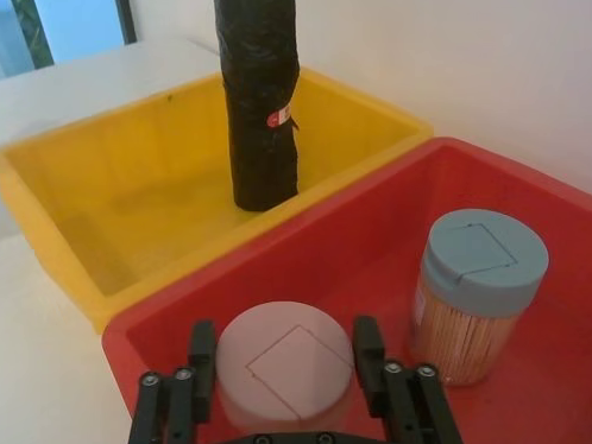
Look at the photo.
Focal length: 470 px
[INFO] the surface at (57, 380) camera range (cm): 25
[INFO] depth to the pink-lidded jar at (281, 366) (cm): 16
[INFO] sensor-to-surface at (77, 279) distance (cm): 21
[INFO] the surface at (505, 87) depth value (cm): 33
